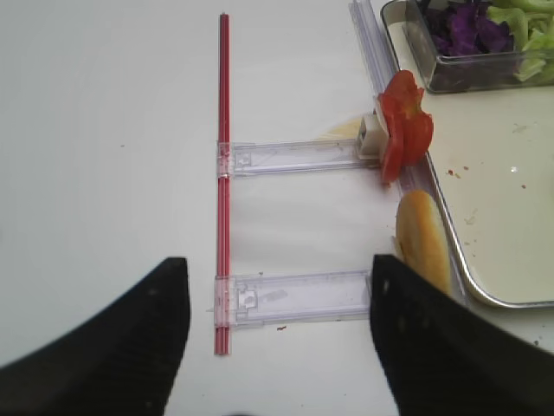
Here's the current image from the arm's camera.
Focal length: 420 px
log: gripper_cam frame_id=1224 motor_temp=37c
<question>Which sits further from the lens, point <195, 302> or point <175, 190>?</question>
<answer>point <175, 190></answer>
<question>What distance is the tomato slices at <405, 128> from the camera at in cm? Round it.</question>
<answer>36 centimeters</answer>
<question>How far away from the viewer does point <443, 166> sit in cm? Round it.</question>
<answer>39 centimeters</answer>
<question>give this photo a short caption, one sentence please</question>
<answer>a gripper's view of sandwich ingredients and a bun beside a tray on a pale table.</answer>
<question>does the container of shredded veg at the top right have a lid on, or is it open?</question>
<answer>open, no lid on it</answer>
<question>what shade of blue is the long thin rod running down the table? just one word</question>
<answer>red</answer>
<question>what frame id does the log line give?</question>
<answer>frame id 1224</answer>
